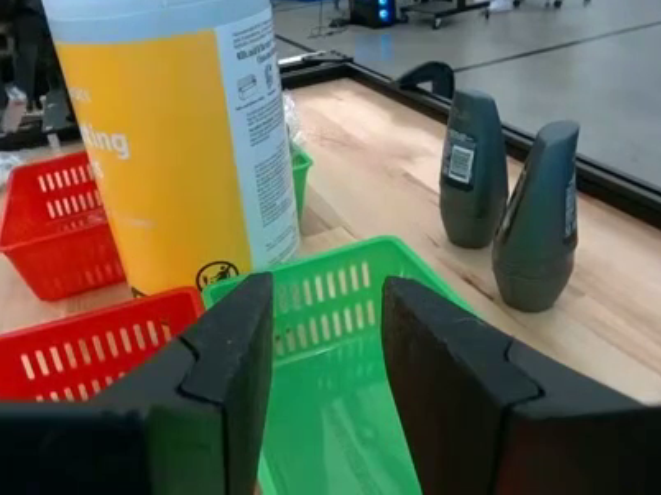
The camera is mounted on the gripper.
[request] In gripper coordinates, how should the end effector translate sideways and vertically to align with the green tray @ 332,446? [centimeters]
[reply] Right by 1.5 cm; down by 14.0 cm.
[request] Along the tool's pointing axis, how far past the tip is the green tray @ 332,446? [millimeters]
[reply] 97 mm.
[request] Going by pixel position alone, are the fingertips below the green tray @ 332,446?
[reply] No.
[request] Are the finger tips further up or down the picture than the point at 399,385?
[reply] Up.
